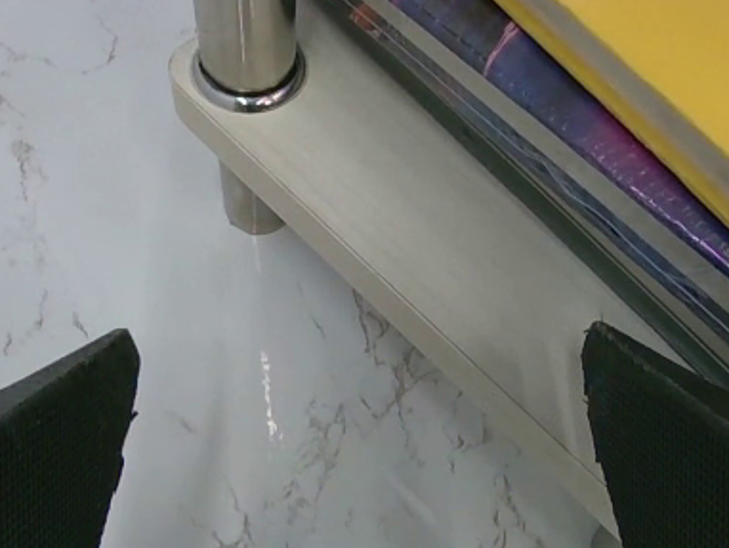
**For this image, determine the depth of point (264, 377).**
23.0 centimetres.

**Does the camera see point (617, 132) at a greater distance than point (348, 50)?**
No.

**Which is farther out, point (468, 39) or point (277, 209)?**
Point (277, 209).

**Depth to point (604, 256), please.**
17.3 centimetres.

